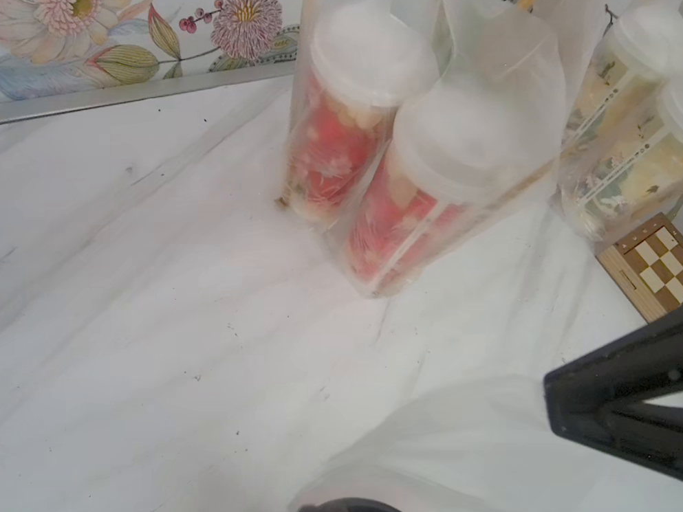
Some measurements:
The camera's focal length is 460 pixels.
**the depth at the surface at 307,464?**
The depth is 14.3 inches.

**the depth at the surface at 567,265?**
The depth is 22.3 inches.

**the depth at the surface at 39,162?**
The depth is 16.0 inches.

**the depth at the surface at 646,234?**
The depth is 23.4 inches.

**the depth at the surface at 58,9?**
The depth is 16.3 inches.

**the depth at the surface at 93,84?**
The depth is 19.1 inches.

